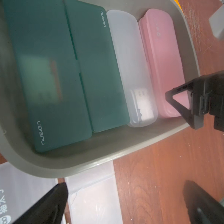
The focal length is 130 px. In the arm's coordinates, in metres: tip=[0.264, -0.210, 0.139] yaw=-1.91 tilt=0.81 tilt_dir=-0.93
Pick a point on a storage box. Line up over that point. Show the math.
Storage box: at (85, 165)
Where the gripper would land: (99, 168)
Gap right in the picture ≈ -0.017 m
Gap up in the picture ≈ 0.006 m
Picture right, in the arm's axes = (cos(yaw), sin(yaw)) = (cos(-1.91), sin(-1.91)) = (-0.333, -0.943)
Picture up, in the arm's axes = (-sin(yaw), cos(yaw)) = (0.943, -0.333)
Move = gap right · picture right + gap up · picture up = -0.017 · (-0.333, -0.943) + 0.006 · (0.943, -0.333) = (0.011, 0.014) m
New position = tip + move = (0.264, -0.210) + (0.011, 0.014) = (0.275, -0.196) m
Length of the move = √(0.011² + 0.014²) = 0.018 m
Lined up already (within 0.02 m)? 0.018 < 0.02, so yes
